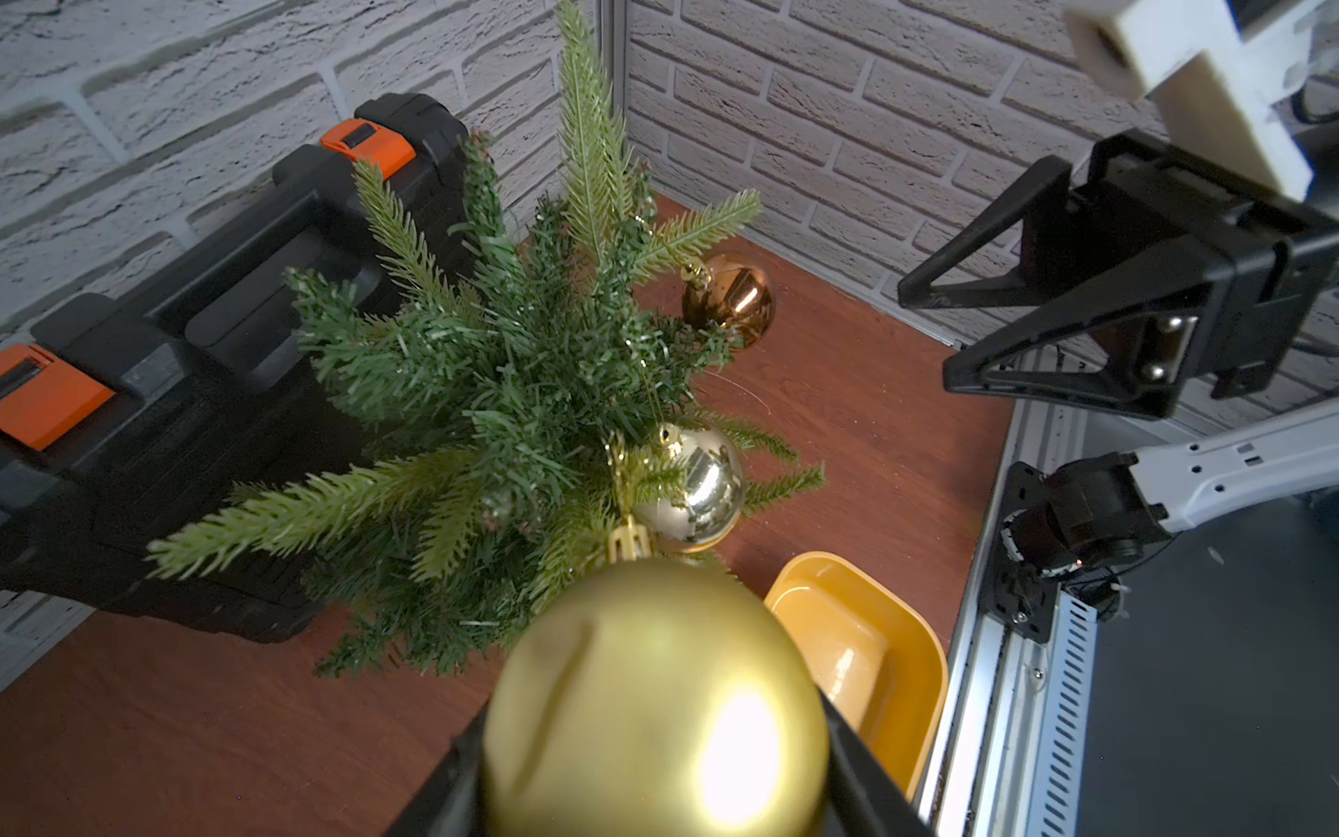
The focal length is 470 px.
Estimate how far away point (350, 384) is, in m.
0.16
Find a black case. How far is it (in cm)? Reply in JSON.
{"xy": [197, 358], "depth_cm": 25.2}
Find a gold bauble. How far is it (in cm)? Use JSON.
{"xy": [657, 727], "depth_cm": 6.6}
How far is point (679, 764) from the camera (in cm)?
6.4
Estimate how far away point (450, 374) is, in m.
0.17
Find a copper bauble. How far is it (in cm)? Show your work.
Position in the image: (727, 289)
Endpoints: (684, 279), (774, 313)
Size in pixels = sqrt((774 - 684)^2 + (313 - 279)^2) = 96 px
Actual size: about 4.8 cm
Depth = focal length * actual size / size in pixels = 470 * 4.8 / 96 = 23.5 cm
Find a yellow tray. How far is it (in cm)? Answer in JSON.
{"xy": [867, 643], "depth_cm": 47.8}
